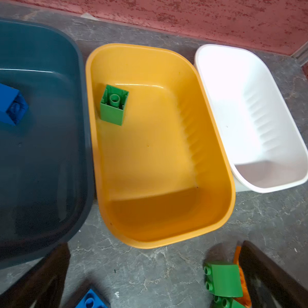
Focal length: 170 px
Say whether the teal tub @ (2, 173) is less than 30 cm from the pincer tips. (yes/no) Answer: Yes
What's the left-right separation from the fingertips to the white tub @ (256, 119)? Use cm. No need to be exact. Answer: 21 cm right
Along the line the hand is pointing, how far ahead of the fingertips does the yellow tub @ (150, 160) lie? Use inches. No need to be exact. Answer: About 7 in
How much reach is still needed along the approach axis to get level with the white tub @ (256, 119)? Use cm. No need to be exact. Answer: About 28 cm
